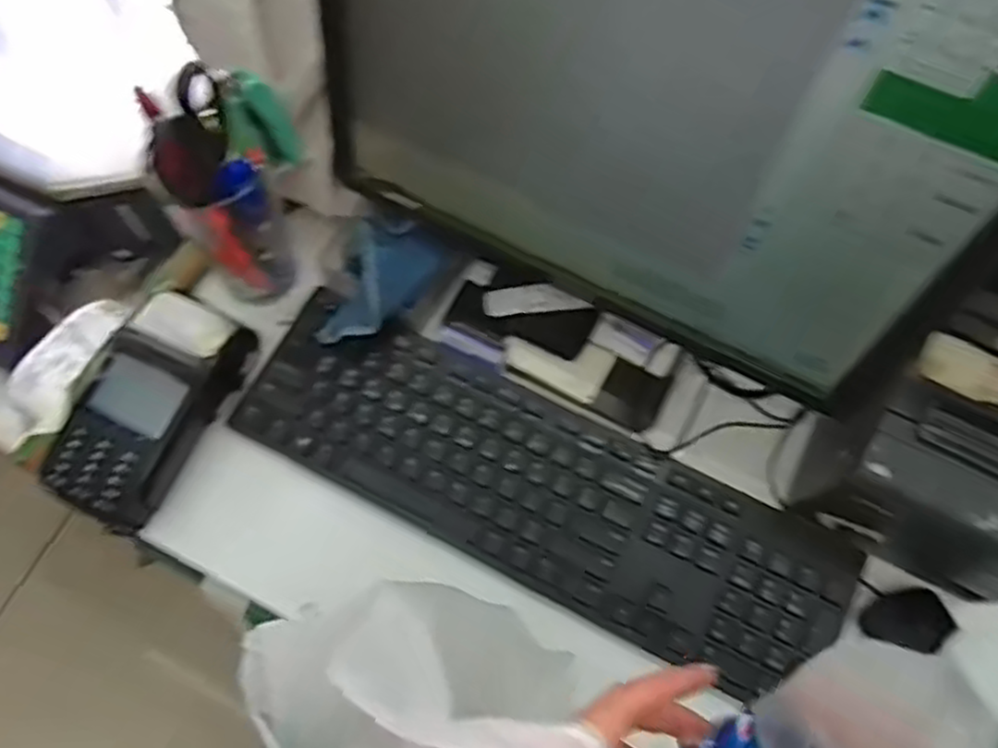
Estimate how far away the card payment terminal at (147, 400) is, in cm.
50.6
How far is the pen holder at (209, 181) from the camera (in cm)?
48.7
